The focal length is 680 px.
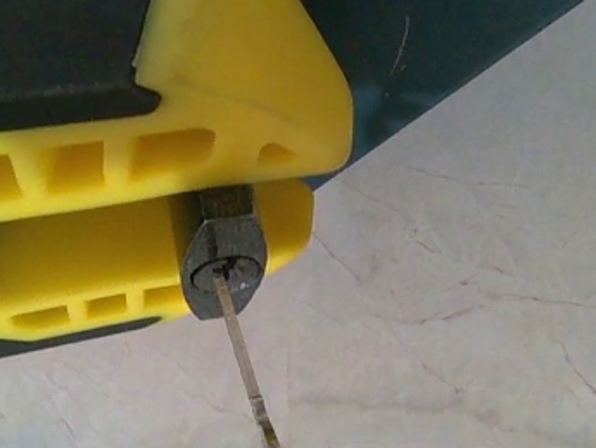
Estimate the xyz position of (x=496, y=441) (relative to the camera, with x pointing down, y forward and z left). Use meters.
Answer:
(0.063, 0.195, -0.058)

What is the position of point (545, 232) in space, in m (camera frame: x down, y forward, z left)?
(0.003, 0.200, -0.072)

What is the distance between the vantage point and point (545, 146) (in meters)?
0.205

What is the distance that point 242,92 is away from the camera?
0.083 m

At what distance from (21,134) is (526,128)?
0.171m

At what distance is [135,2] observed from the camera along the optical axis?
7.6cm

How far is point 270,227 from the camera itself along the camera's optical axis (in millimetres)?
120

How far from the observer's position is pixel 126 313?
0.126 metres

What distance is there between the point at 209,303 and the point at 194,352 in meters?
0.174

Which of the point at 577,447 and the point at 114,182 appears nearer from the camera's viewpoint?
the point at 114,182

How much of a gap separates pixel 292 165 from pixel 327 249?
151 millimetres

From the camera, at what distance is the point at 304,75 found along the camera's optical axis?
3.74 inches

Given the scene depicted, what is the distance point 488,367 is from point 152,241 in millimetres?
123

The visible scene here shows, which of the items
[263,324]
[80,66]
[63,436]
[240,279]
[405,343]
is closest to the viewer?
[80,66]

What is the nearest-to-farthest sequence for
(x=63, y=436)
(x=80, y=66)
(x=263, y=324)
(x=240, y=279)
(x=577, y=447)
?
(x=80, y=66), (x=240, y=279), (x=577, y=447), (x=263, y=324), (x=63, y=436)

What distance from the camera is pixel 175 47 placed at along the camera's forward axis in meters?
0.075

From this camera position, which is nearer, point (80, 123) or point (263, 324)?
point (80, 123)

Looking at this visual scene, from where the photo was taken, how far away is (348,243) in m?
0.242

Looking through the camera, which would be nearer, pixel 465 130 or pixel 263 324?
pixel 465 130

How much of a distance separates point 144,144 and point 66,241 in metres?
0.040

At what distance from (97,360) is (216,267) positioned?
0.236 metres

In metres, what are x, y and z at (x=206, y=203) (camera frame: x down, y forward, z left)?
(-0.003, 0.097, 0.013)

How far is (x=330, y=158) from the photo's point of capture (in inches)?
3.90
